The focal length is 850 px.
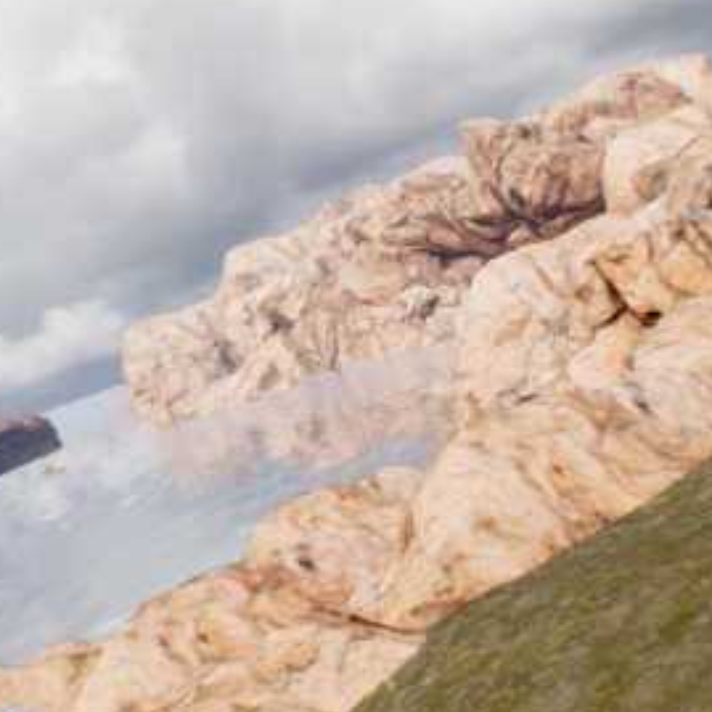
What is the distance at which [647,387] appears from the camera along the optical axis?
39897 millimetres

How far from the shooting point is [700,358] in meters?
44.3

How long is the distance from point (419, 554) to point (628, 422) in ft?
37.7

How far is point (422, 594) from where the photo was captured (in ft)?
101

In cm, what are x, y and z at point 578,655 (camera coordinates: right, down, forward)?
(462, 625, 1782)

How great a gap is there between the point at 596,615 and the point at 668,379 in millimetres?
24149

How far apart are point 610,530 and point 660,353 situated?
19.2 meters

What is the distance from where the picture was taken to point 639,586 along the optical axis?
1911 centimetres

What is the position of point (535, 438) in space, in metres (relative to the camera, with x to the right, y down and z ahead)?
(7.25, 3.35, 34.45)

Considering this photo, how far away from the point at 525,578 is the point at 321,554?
1412cm

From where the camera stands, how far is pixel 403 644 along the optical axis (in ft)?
88.2

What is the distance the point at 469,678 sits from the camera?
2074 centimetres

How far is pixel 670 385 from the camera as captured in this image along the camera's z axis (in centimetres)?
4048

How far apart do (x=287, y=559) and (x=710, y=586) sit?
1022 inches

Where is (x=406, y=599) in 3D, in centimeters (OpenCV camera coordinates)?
(180, 889, 3096)

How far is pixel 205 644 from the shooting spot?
108 ft

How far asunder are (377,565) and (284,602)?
6397 millimetres

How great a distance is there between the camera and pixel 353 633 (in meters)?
27.6
